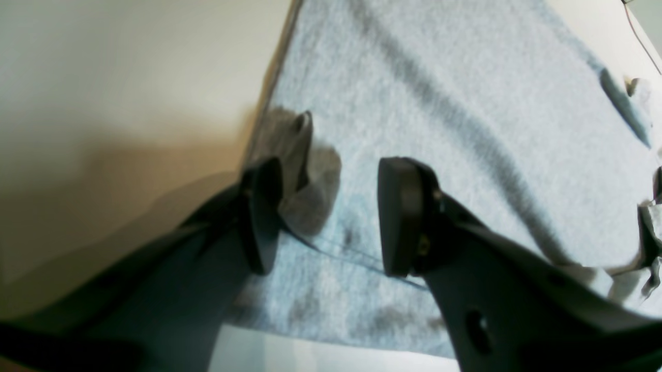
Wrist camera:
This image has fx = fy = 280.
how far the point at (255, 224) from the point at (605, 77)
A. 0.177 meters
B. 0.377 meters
B
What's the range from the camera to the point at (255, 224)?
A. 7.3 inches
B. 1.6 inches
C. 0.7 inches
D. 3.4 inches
D
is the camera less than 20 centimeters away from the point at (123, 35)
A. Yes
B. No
A
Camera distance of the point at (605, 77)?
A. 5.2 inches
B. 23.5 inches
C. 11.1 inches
C
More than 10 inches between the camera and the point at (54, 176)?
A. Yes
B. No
B
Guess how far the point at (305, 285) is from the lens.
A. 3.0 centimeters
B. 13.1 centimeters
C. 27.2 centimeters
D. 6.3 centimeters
B
